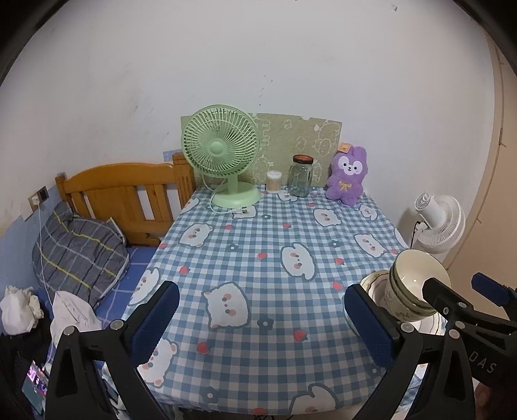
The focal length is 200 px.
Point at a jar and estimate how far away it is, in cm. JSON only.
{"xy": [300, 172], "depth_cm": 64.5}
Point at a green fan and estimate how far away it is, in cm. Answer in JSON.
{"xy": [219, 137], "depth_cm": 45.4}
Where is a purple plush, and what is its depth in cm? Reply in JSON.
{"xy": [349, 166], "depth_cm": 62.9}
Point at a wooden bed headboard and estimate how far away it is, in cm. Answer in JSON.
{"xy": [108, 187], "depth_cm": 74.2}
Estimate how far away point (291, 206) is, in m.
0.64
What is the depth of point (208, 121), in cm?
42.8
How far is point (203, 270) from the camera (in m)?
0.41
